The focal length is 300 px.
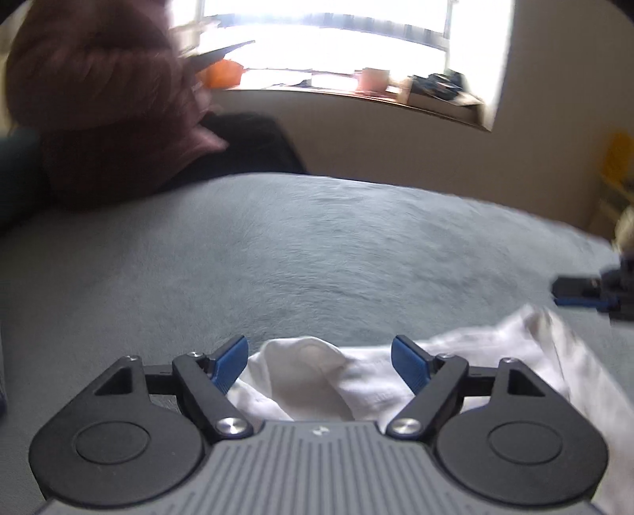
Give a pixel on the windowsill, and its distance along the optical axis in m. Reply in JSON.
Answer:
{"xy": [357, 95], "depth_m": 1.088}

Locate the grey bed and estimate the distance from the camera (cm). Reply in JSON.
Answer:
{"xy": [317, 246], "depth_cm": 31.7}

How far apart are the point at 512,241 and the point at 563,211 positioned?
1175 millimetres

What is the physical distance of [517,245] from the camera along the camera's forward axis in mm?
385

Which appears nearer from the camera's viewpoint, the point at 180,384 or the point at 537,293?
the point at 180,384

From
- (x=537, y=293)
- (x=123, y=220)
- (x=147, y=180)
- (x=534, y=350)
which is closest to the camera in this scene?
(x=534, y=350)

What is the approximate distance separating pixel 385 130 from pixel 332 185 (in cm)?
76.1

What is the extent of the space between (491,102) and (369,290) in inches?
48.77

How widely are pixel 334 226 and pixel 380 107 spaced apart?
3.041ft

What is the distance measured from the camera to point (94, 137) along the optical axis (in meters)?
0.333

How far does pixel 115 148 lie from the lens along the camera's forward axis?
1.202ft

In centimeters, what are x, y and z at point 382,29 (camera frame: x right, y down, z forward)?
(40.4, -152.5, 136.3)

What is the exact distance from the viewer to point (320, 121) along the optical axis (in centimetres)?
108.5

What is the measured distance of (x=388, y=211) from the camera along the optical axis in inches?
16.40

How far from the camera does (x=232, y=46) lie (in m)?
0.457

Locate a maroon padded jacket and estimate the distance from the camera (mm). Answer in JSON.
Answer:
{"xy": [99, 99], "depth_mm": 272}

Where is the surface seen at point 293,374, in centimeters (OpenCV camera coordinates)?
(-1.4, 5.9, 16.2)

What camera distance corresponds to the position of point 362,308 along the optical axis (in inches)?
9.48

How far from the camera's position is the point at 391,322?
22.8cm

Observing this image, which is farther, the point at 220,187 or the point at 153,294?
the point at 220,187
